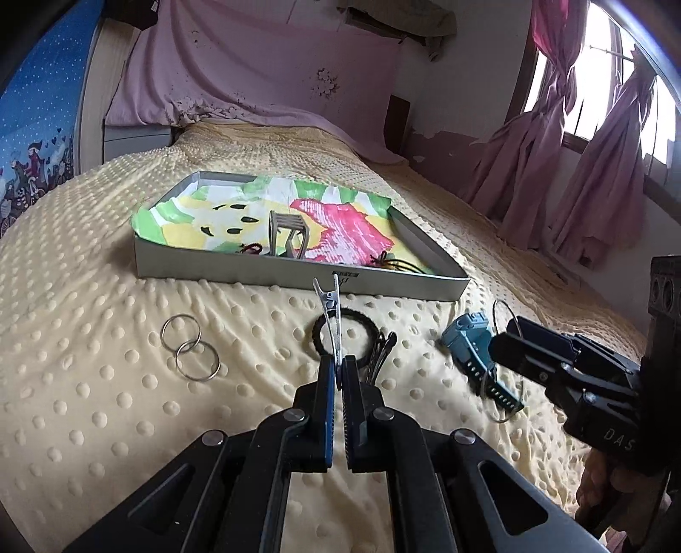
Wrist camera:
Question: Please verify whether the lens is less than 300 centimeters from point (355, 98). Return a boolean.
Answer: true

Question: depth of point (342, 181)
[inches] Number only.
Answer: 24.2

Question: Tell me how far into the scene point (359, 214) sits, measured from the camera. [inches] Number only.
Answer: 16.4

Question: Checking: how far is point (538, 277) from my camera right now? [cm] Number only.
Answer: 65.4

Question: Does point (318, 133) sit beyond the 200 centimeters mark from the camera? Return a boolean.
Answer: false

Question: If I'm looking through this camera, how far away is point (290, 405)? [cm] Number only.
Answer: 14.2

